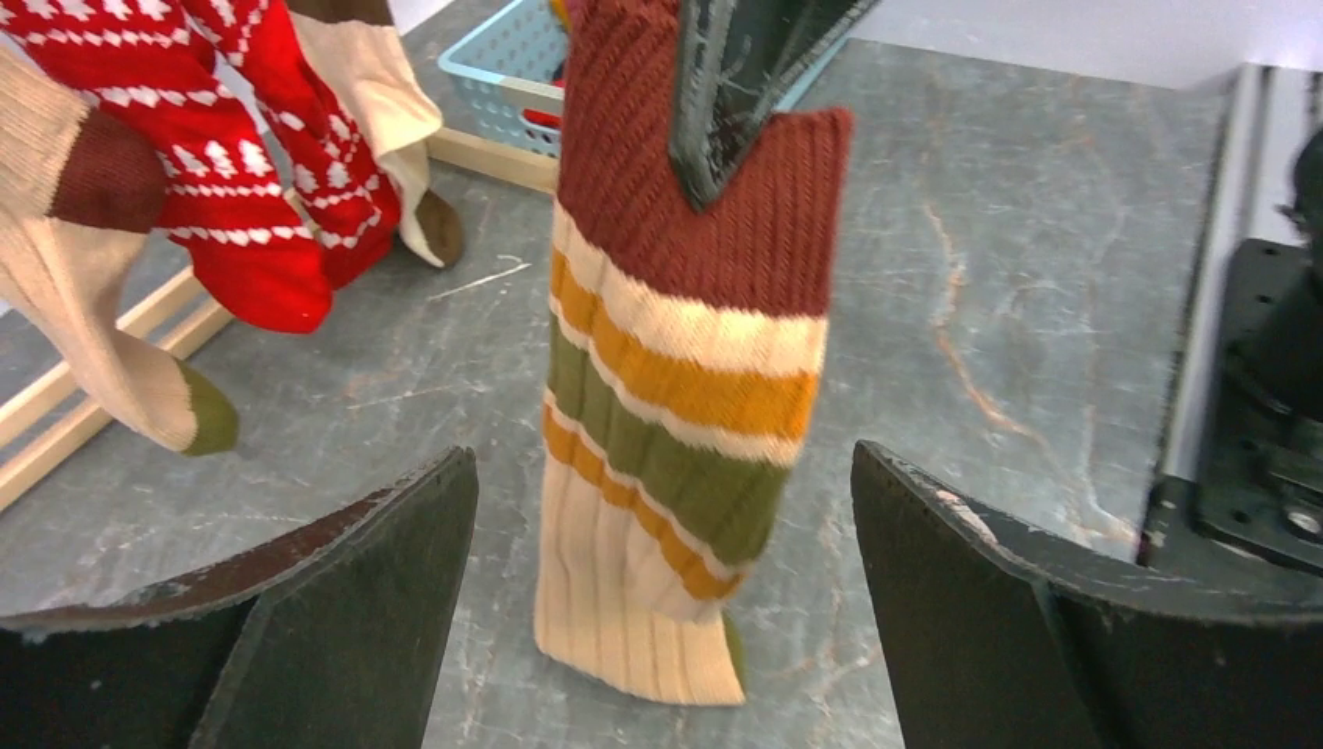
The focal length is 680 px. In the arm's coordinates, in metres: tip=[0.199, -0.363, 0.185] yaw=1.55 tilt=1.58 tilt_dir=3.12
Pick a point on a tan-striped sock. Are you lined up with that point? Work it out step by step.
Tan-striped sock: at (80, 164)
Spot straight below the gripper: (663, 460)
Gap right in the image ~ -0.207 m
Gap up in the image ~ 0.130 m
Image right, in the arm's axes = (cos(yaw), sin(yaw)) = (cos(1.55), sin(1.55)) = (0.021, 1.000)
Image up, in the arm's axes = (-sin(yaw), cos(yaw)) = (-1.000, 0.021)
Move = gap right * image right + gap up * image up = -0.207 * (0.021, 1.000) + 0.130 * (-1.000, 0.021) = (-0.134, -0.204) m
Goal = tip + move = (0.199, -0.363) + (-0.134, -0.204) = (0.065, -0.567) m
Distance to move = sqrt((-0.134)**2 + (-0.204)**2) = 0.244 m
Lined up (within 0.02 m)? 0.244 >= 0.02, so no
